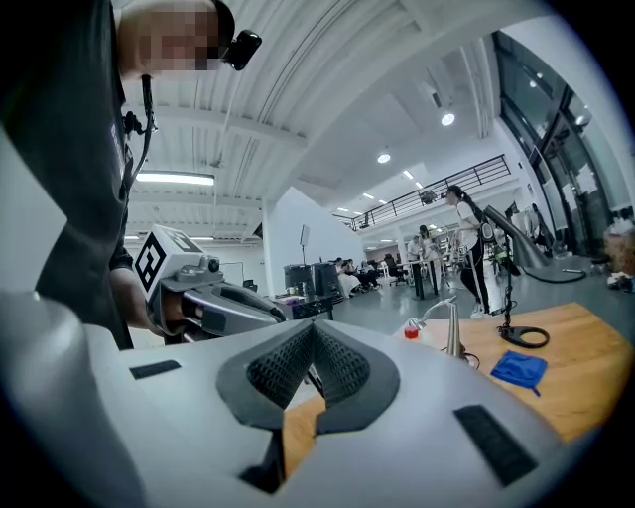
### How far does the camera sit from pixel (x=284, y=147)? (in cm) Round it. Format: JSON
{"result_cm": 191}

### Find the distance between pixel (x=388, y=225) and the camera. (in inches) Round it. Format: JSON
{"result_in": 179}

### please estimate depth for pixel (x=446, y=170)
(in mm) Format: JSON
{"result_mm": 3866}

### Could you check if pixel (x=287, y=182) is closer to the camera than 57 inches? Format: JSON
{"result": false}

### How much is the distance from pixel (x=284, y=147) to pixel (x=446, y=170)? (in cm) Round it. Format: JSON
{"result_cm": 549}

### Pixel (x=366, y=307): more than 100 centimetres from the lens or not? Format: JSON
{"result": true}

